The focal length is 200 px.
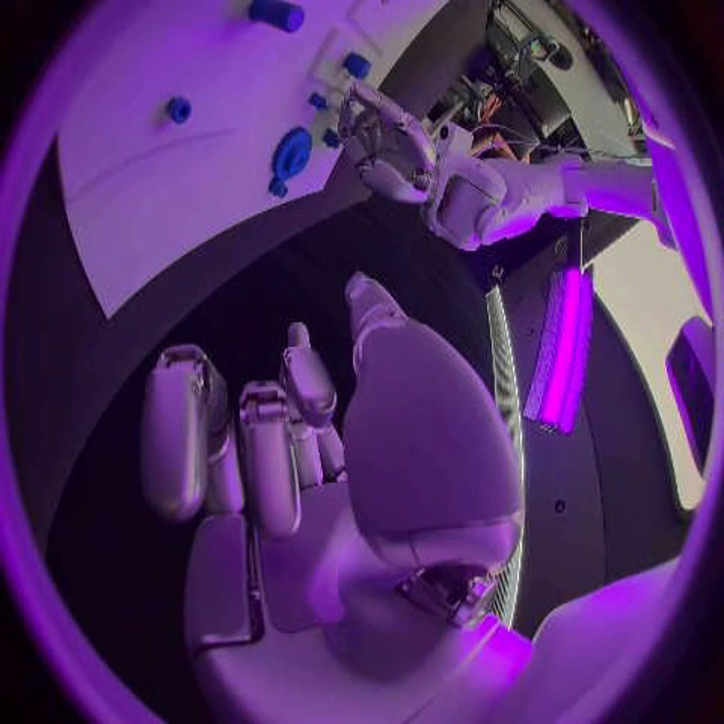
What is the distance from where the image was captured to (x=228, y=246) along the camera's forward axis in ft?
0.798

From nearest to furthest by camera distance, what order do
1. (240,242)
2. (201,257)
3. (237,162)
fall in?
(237,162), (201,257), (240,242)

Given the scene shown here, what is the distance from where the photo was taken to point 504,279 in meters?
2.200

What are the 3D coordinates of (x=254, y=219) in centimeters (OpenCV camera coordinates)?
(-15.0, -17.0, 25.5)

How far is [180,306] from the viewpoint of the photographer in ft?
0.712

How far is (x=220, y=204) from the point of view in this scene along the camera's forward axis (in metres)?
0.169

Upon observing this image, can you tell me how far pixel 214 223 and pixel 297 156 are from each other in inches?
4.65

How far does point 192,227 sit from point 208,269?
9.0 cm

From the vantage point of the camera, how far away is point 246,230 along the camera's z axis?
0.256m

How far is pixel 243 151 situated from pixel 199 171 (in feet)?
0.163

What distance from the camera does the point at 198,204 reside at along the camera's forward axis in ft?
0.462

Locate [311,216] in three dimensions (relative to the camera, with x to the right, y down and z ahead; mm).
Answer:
(-102, -273, 427)

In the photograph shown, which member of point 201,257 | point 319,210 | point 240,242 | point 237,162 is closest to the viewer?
point 237,162

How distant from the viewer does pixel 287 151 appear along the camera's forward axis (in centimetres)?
18.3

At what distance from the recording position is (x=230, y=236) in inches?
9.04

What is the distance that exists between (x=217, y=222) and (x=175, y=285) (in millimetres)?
82

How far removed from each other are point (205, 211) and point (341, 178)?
346 millimetres

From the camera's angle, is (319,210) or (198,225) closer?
(198,225)

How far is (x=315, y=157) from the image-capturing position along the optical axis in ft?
0.839

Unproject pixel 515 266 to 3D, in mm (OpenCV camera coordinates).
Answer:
(2120, -1022, 2114)

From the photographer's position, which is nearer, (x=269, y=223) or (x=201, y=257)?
(x=201, y=257)

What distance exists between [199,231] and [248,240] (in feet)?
0.395
